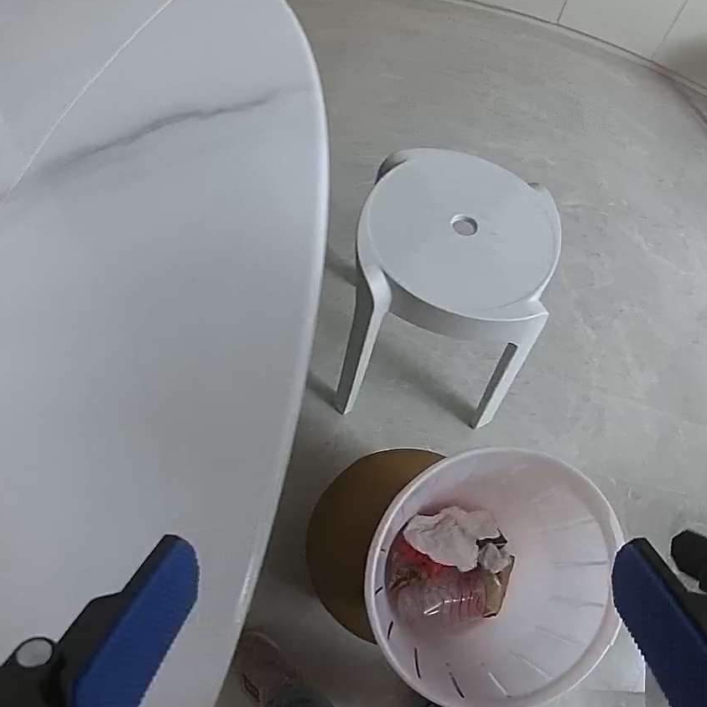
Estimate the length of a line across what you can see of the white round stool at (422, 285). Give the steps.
Actual size ~ 23.8 cm
Edges: (355, 276), (541, 302)
Size in pixels = sqrt((541 - 355)**2 + (302 - 276)**2) = 188 px
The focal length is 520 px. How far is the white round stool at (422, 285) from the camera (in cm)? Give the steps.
Distance from the camera = focal length * actual size / size in pixels = 520 * 23.8 / 188 = 65.8 cm
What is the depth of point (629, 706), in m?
0.90
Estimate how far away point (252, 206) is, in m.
0.26
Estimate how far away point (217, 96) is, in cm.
28.7
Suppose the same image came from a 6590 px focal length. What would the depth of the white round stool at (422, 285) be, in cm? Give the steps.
Distance from the camera = focal length * actual size / size in pixels = 6590 * 23.8 / 188 = 834.3 cm
